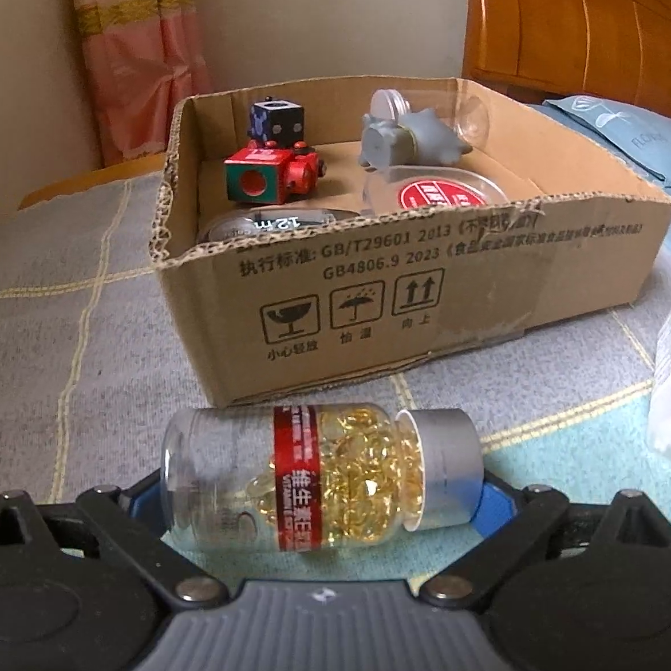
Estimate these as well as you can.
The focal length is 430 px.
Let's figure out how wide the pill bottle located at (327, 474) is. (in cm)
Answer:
4.0
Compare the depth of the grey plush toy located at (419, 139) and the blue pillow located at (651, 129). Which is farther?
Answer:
blue pillow
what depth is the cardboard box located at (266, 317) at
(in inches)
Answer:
5.6
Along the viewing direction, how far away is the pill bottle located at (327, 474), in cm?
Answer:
10.8
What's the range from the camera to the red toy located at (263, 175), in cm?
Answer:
23.1
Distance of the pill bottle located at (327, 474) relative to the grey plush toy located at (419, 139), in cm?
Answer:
24.4
